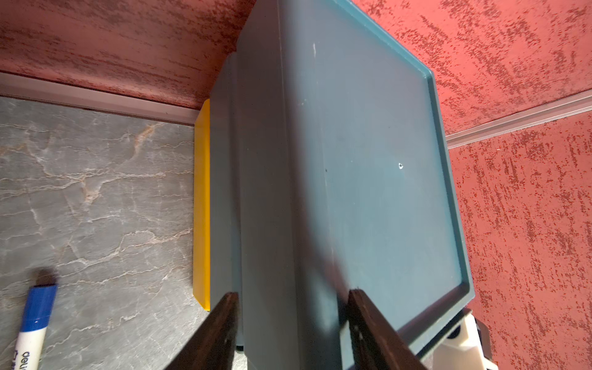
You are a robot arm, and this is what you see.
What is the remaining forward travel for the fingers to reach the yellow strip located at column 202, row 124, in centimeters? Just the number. 17.8
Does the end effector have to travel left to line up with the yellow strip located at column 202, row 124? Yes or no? Yes
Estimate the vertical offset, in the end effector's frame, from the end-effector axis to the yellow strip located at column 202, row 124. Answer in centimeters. 3.8 up
